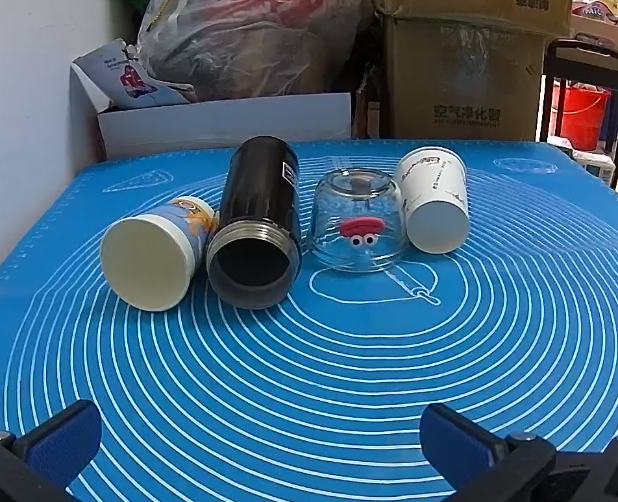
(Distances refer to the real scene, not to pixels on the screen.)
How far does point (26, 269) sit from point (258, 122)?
363 mm

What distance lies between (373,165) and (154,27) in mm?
417

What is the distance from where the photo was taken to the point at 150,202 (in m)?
0.49

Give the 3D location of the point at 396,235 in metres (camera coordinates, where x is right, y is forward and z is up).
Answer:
(0.067, 0.364, 0.013)

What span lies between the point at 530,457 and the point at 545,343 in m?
0.23

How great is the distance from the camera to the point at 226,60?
63.9cm

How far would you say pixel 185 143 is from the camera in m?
0.65

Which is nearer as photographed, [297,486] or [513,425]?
[297,486]

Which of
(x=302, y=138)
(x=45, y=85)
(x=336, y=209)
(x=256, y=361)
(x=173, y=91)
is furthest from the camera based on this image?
(x=302, y=138)

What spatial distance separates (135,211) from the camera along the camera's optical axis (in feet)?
1.57

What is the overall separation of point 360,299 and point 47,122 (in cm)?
45.1

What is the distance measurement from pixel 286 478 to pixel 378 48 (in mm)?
719

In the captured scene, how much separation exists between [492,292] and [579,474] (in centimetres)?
26.9

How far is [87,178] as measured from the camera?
0.58m

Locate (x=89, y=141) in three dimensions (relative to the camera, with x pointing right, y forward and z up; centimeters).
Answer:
(-31.7, 64.7, 16.6)

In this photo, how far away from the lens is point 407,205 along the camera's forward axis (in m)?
0.38

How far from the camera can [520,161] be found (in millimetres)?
585

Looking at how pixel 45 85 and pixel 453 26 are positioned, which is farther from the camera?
pixel 453 26

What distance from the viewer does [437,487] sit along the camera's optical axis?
0.20 meters

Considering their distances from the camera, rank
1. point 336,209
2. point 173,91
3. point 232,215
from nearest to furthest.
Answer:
1. point 232,215
2. point 336,209
3. point 173,91

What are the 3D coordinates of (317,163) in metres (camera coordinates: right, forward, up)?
(0.011, 0.575, 0.105)

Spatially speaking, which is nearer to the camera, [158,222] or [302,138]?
[158,222]

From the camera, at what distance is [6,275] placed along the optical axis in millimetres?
377
